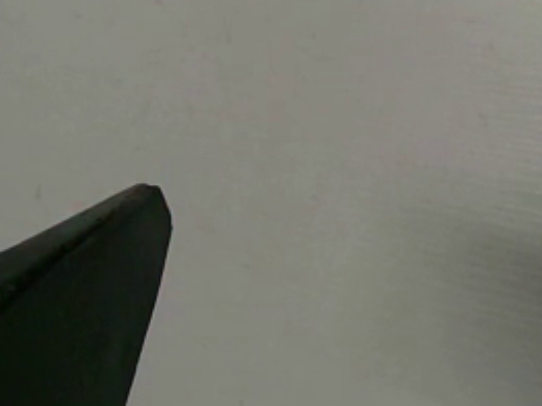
Between point (81, 371) and point (38, 182), how far is it?
A: 312 mm
B: 590 mm
C: 2117 mm
D: 1118 mm
-> A
camera to point (81, 371) distance pls
A: 123 mm
B: 268 mm
-> A
Please report the distance between the lens and point (332, 178).
A: 148 mm
B: 709 mm
C: 324 mm
-> C
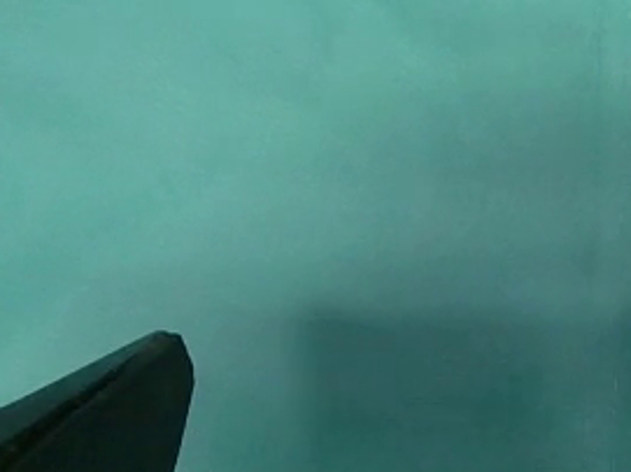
Between point (129, 149) and point (431, 319), how far is it?
A: 19 mm
B: 144 mm
C: 73 mm
D: 37 mm
-> C
camera to point (299, 428) distance pls
A: 204 mm
B: 96 mm
-> A
Please report the distance between the lens and point (431, 319).
A: 56 mm
B: 195 mm
C: 30 mm
D: 105 mm
-> B
